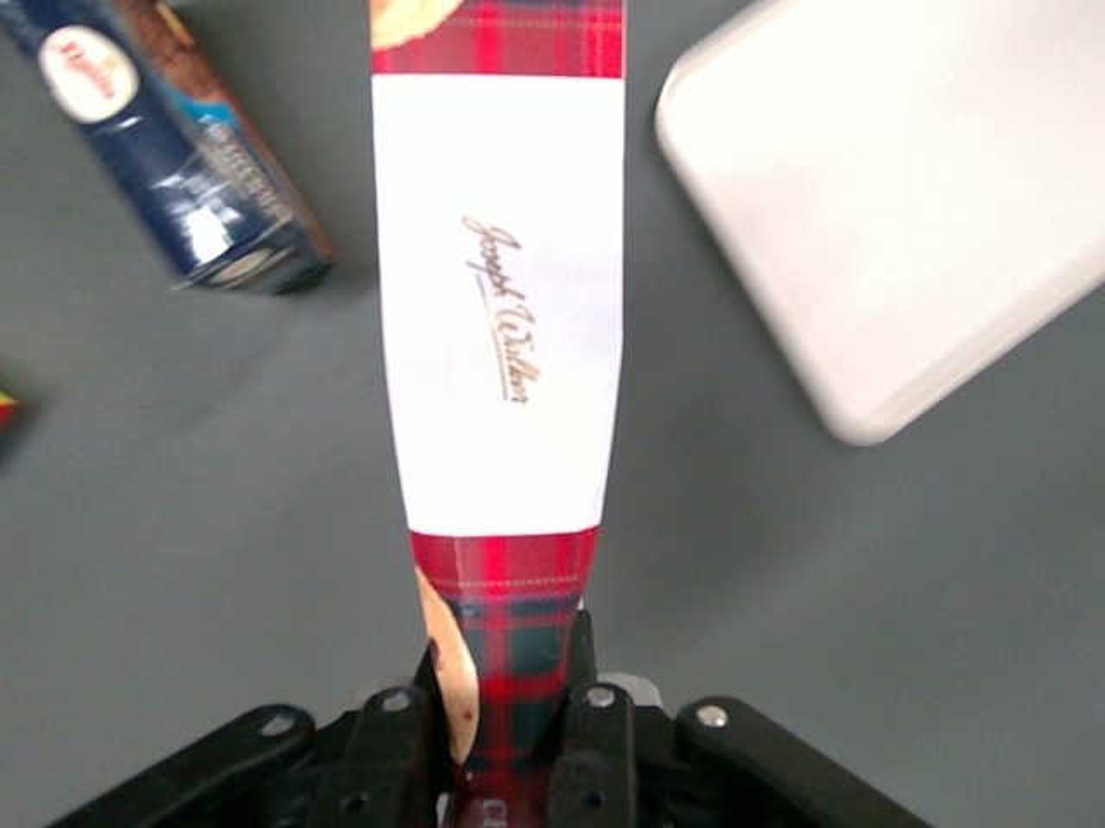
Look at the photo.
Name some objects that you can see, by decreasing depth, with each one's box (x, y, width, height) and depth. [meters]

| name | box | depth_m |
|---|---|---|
| white plastic tray | [658, 0, 447, 443] | 0.413 |
| blue cookie package | [0, 0, 333, 293] | 0.249 |

